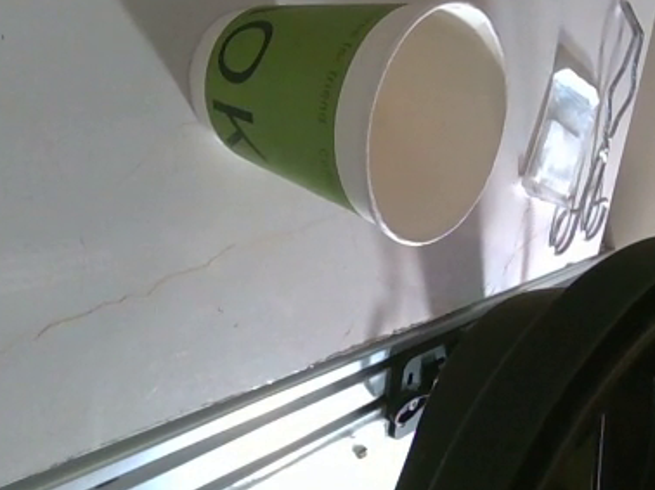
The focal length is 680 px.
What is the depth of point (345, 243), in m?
0.397
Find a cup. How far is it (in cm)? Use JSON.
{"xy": [366, 111], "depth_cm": 21.4}
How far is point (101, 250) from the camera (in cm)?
27.4
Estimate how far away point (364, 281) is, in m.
0.424
